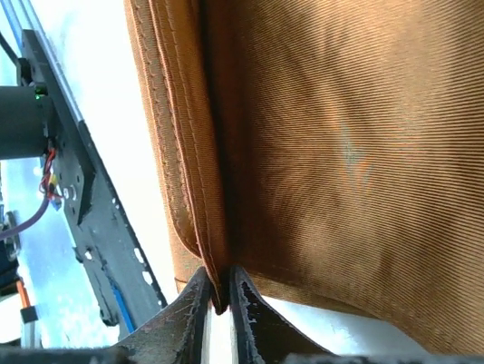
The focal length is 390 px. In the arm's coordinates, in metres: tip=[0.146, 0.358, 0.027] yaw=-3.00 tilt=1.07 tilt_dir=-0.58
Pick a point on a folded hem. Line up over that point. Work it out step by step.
Folded hem: pixel (206, 182)
Going straight down, the gripper lands at: (257, 265)
Gap right in the image: about -0.006 m
Gap up in the image: about 0.034 m
Image right, in the arm's axes = (cos(yaw), sin(yaw)) = (cos(-3.00), sin(-3.00)) = (-0.990, -0.141)
Image up, in the arm's axes = (-sin(yaw), cos(yaw)) = (0.141, -0.990)
Move = gap right * image right + gap up * image up = -0.006 * (-0.990, -0.141) + 0.034 * (0.141, -0.990) = (0.011, -0.033) m
Goal = tip + move = (0.146, 0.358) + (0.011, -0.033) = (0.157, 0.325) m
Length of the move = sqrt(0.011^2 + (-0.033)^2) = 0.035 m
Lined up before moving (within 0.02 m)? 0.035 >= 0.02, so no
